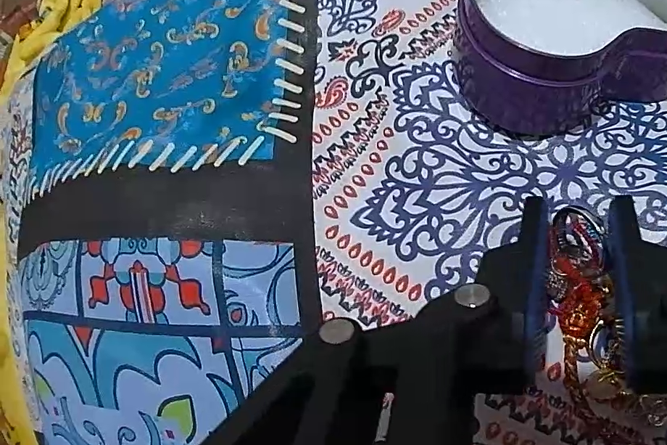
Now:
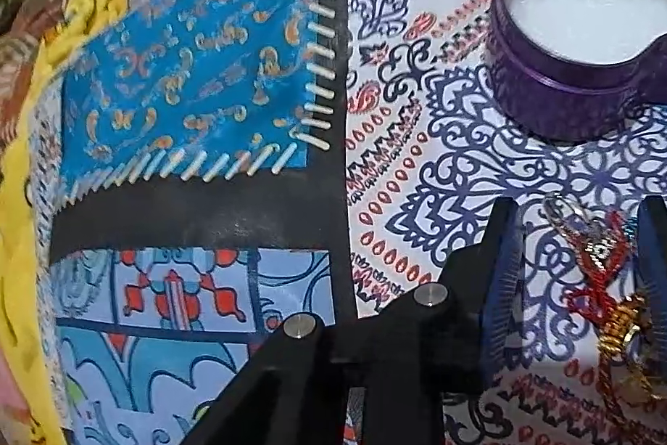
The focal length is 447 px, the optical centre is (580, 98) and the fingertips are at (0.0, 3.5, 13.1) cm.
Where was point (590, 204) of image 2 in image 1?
[556, 198]
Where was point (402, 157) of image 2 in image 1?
[368, 151]
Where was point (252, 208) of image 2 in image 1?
[219, 200]
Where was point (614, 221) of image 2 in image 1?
[580, 215]
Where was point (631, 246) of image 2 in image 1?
[596, 240]
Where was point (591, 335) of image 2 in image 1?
[556, 329]
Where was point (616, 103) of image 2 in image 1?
[582, 98]
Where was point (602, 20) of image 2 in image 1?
[569, 16]
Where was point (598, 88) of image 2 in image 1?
[564, 81]
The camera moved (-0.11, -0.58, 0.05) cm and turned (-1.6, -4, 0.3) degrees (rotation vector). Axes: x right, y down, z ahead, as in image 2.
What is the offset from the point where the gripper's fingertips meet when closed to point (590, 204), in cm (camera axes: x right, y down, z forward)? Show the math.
Match in image 1: (556, 198)
Lens distortion: small
With the camera's turn undone = (556, 198) rotated by (1.6, 4, -0.3) degrees = (588, 185)
Shift in y = 185 - 204 = -19 px
Pixels from centre = 185 - 98 = 87 px
Depth = (focal length × move down - pixels from centre × move ahead) / shift = (447 × (-0.58) - 87 × 0.05) / (-19) = (-259.26 - 4.35) / (-19) = -263.61 / (-19) = 13.9 cm
Right of the camera = (x - centre x) × depth / focal length = (590 - 580) × 13.9 / 447 = 0.3 cm
Down from the camera = (y - centre y) × depth / focal length = (204 - 98) × 13.9 / 447 = 3.3 cm
From the fingertips = (right, down, depth) - fingertips = (0.3, 3.3, 13.9) - (0.0, 3.5, 13.1) = (0.3, -0.2, 0.8) cm
Would the fingertips close on that exact spot? maybe
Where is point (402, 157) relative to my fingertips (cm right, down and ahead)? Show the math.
Match in image 1: (368, 151)
Lens distortion: noticeable, but triangulation still works here
With the camera's turn undone = (368, 151) rotated by (1.6, 4, -0.3) degrees = (406, 138)
Shift in y = 138 - 157 = -19 px
Pixels from centre = 138 - 98 = 40 px
Depth = (focal length × move down - pixels from centre × move ahead) / shift = (447 × (-0.58) - 40 × 0.05) / (-19) = (-259.26 - 2) / (-19) = -261.26 / (-19) = 13.8 cm
Right of the camera ≈ -5.8 cm
Down from the camera ≈ 1.9 cm
From the fingertips = (right, down, depth) - fingertips = (-5.8, 1.9, 13.8) - (0.0, 3.5, 13.1) = (-5.8, -1.6, 0.7) cm
Would the fingertips close on that exact spot? no
